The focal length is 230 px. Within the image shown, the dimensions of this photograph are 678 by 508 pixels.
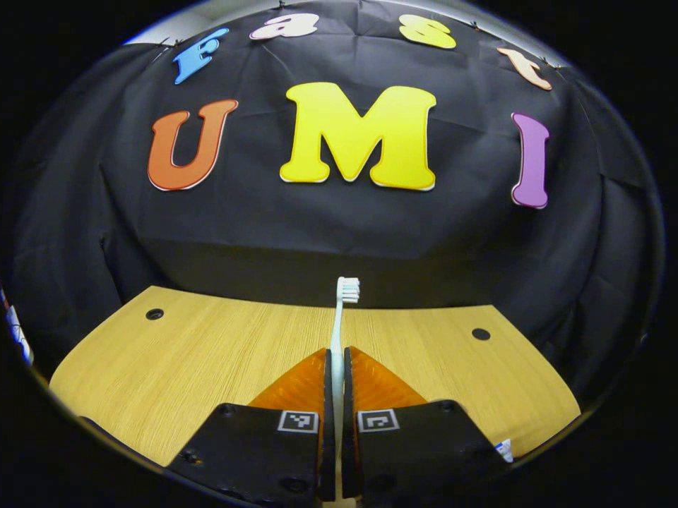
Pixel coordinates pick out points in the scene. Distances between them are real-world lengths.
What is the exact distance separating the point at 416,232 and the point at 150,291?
82.2cm

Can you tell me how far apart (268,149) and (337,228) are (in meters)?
0.26

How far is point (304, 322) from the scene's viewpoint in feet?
1.70

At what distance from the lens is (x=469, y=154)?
0.43 metres

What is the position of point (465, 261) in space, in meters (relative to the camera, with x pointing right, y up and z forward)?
(0.337, -0.021, 0.538)

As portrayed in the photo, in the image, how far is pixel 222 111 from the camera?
39.5cm

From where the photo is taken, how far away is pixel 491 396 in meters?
0.27

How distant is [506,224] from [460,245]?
0.16m

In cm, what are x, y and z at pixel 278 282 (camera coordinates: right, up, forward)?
(-15.3, -8.2, 55.3)

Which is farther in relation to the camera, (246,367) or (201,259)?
(201,259)

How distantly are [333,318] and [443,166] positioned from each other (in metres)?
0.50

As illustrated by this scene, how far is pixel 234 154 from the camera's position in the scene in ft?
1.44

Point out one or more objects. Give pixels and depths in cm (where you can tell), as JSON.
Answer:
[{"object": "white toothbrush", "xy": [337, 365]}, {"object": "wooden desktop", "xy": [207, 360], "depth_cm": 34.9}]

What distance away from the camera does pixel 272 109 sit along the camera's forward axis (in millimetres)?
404

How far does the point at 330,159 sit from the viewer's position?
0.45 metres

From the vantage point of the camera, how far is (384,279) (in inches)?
21.82
